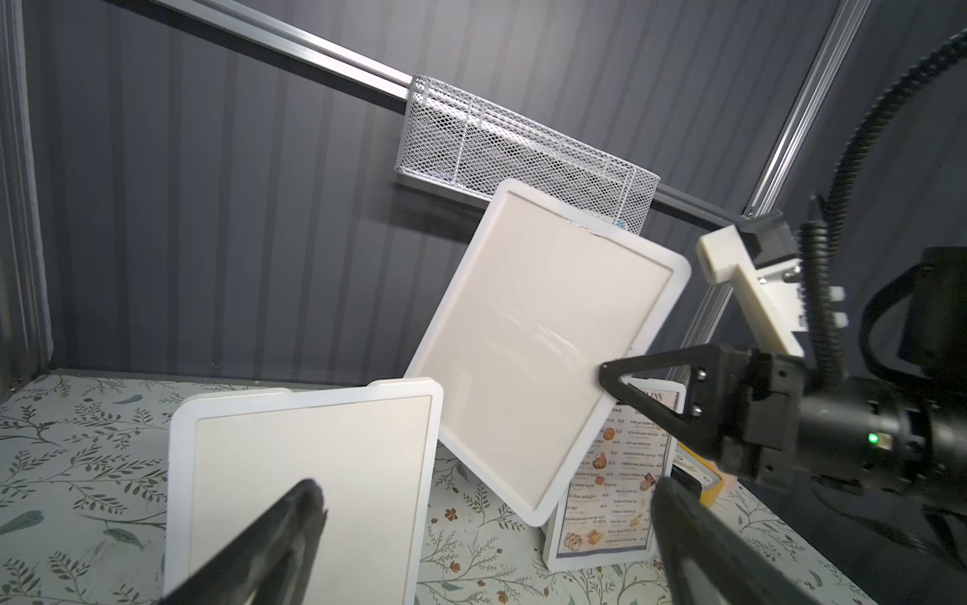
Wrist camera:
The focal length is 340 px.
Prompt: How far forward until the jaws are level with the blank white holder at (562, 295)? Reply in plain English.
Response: I'd say 203 mm.

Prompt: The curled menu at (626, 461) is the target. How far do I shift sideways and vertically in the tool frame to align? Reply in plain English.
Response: The in-plane displacement from the gripper axis to the curled menu at (626, 461) amounts to 175 mm to the right and 262 mm down.

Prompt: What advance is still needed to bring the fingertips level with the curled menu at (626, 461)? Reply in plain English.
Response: 226 mm.

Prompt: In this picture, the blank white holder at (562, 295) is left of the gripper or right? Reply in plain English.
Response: Hmm, right.

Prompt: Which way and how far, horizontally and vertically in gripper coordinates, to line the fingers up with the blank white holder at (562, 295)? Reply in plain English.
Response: Move 69 mm to the right and 40 mm down.

